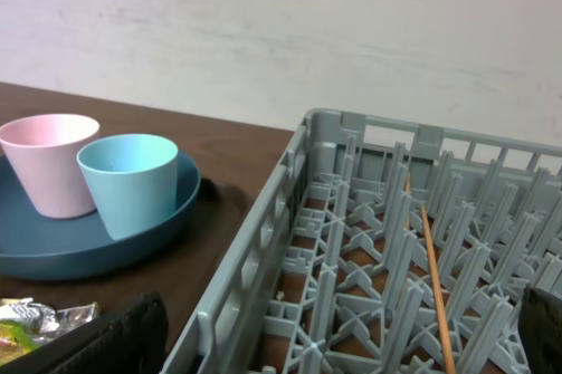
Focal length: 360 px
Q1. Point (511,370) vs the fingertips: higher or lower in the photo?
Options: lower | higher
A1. lower

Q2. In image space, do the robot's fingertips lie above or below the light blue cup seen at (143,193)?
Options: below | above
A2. below

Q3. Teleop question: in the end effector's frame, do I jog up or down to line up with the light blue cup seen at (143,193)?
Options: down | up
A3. down

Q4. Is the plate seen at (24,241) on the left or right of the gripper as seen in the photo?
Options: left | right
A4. left

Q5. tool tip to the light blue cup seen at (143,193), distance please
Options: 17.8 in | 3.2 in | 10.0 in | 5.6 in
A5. 10.0 in

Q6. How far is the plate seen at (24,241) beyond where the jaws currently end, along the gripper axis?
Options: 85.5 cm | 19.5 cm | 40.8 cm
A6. 19.5 cm

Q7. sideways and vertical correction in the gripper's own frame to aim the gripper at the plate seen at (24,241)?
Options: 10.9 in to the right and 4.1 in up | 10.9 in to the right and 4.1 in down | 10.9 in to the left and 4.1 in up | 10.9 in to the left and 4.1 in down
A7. 10.9 in to the left and 4.1 in down

